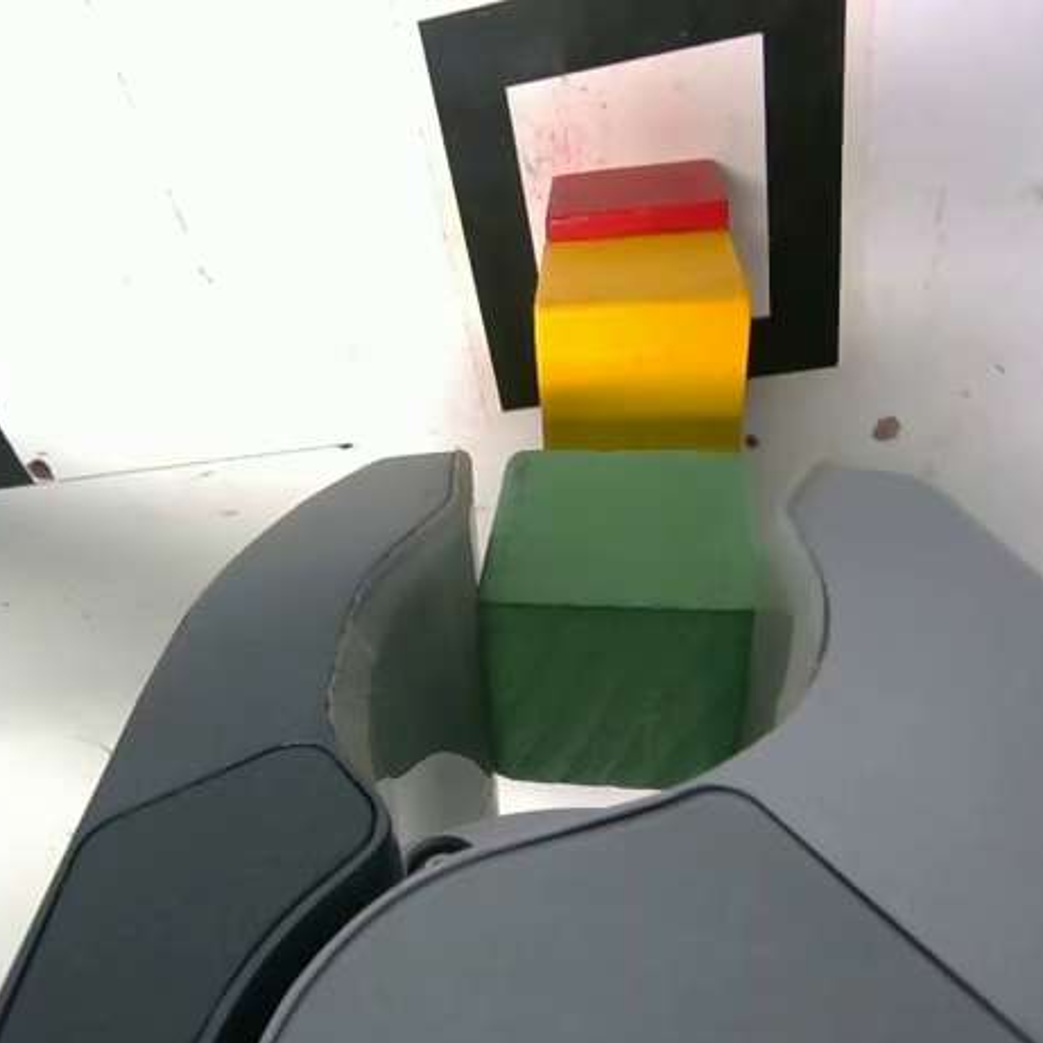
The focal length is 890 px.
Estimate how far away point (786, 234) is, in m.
0.231
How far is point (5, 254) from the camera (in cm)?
26.0
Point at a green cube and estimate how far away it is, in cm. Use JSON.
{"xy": [652, 605], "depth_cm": 11.7}
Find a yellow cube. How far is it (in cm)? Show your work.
Location: (643, 317)
Edge pixels: (537, 341), (747, 341)
Size in the image = 747 - 537 = 210 px
True size ≈ 3.9 cm
Distance from the camera = focal length · true size / size in the image = 890 · 3.9 / 210 = 16.5 cm
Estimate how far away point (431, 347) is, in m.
0.262
